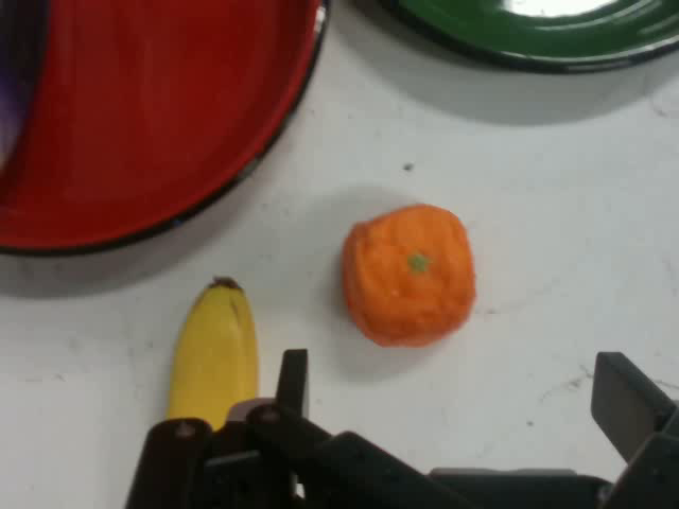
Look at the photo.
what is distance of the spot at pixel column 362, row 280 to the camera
0.248 m
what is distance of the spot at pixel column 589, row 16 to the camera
0.309 m
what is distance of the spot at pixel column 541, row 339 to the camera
0.291 m
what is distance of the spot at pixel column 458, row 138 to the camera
0.305 m
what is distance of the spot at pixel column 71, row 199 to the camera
0.303 m
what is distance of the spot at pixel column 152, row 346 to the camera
0.297 m
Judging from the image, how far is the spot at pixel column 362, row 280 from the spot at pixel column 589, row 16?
0.177 m
